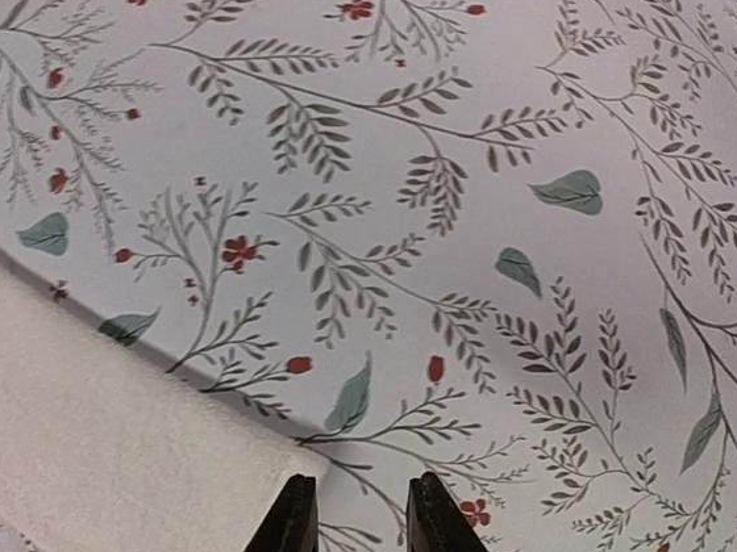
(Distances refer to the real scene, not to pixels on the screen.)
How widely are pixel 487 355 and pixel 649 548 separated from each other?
13.4cm

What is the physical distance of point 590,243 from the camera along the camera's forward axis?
0.162 m

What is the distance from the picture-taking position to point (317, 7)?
6.57 inches

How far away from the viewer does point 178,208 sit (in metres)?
0.164

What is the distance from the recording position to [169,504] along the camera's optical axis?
16.0cm

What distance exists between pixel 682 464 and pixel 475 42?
208 mm

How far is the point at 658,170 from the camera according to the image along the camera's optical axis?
16.3cm

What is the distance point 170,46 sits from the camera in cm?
16.7

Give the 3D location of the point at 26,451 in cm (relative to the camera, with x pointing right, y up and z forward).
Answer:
(-16.3, -8.6, 16.1)

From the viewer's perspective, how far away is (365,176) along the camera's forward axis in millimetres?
164

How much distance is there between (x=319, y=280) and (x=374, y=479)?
0.259 ft

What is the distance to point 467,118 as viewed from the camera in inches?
6.48

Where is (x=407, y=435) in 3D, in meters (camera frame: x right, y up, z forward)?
(0.015, -0.060, 0.161)

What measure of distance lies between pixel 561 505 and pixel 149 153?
0.225 m

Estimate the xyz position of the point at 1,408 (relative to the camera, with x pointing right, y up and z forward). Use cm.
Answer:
(-17.8, -6.7, 16.2)

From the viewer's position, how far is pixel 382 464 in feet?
0.526

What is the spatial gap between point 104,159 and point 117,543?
0.175m

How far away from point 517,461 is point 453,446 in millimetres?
28
